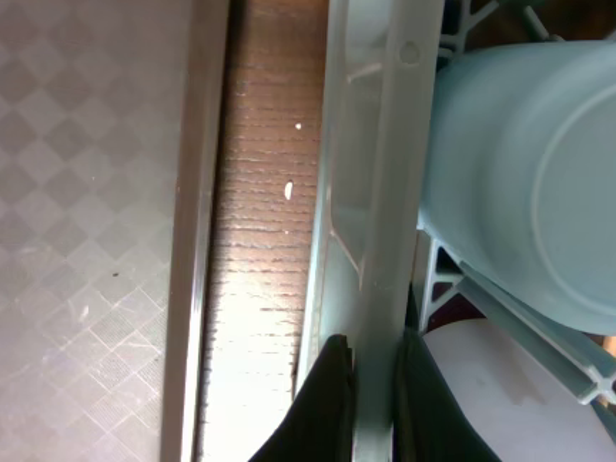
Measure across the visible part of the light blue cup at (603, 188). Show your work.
Physical size ≈ 5.3 cm
Edge pixels: (603, 43), (603, 334)
Size in the image = 334 - 43 = 291 px
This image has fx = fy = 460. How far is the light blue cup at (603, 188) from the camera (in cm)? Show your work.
Depth = focal length · physical size / size in the image = 460 · 5.3 / 291 = 8.4 cm
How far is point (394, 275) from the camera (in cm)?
8.2
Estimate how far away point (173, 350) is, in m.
0.181
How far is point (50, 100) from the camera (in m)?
0.160
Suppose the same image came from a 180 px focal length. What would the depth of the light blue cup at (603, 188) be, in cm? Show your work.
Depth = focal length · physical size / size in the image = 180 · 5.3 / 291 = 3.3 cm
